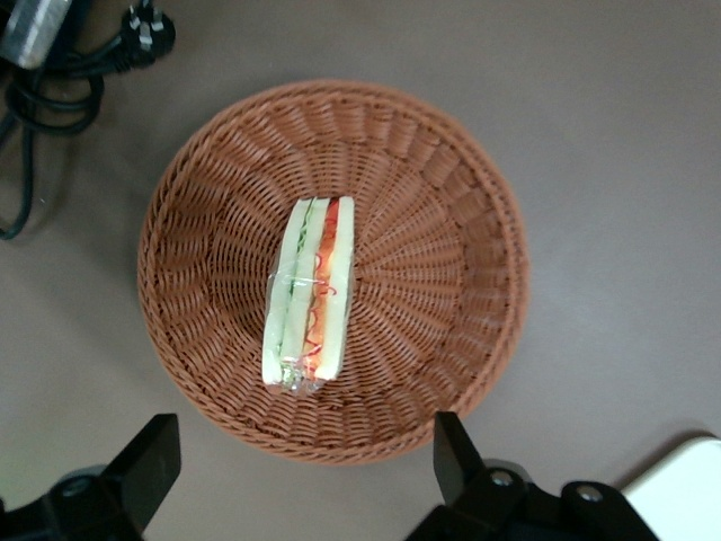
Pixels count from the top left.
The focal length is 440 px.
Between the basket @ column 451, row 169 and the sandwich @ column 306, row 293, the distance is 5.7 inches.
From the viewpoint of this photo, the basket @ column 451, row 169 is 13.0 inches away.
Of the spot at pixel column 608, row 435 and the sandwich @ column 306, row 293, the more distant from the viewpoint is the spot at pixel column 608, row 435.
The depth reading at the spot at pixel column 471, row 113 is 14.2 inches.
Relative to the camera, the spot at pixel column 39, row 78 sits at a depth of 13.4 inches.
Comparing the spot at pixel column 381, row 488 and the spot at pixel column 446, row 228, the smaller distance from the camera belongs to the spot at pixel column 446, row 228.
